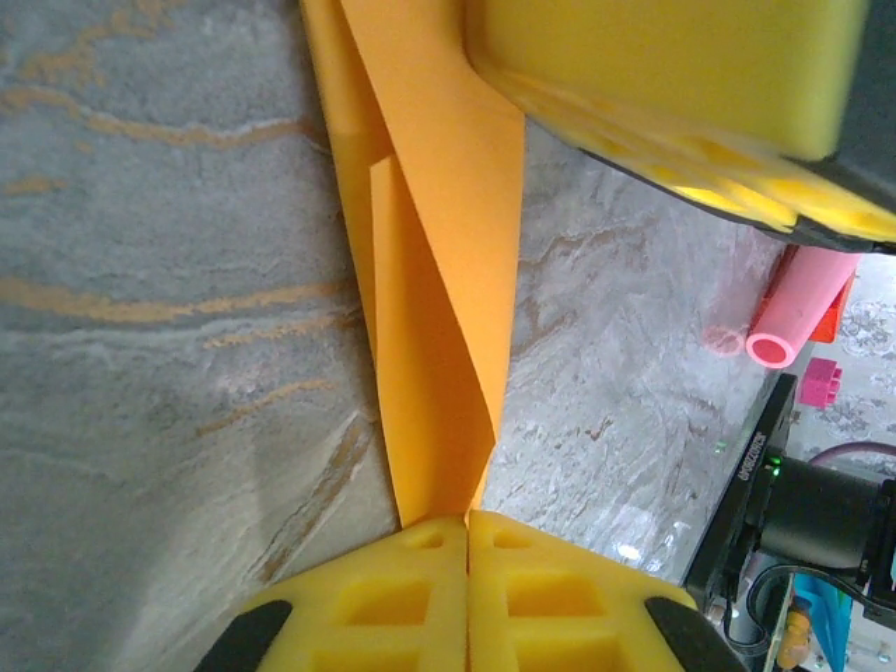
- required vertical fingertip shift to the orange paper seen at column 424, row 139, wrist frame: Up by 65 millimetres
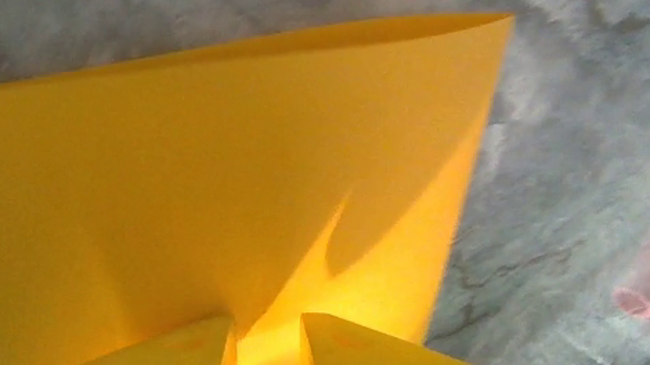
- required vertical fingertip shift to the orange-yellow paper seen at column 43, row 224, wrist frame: Up by 35 millimetres
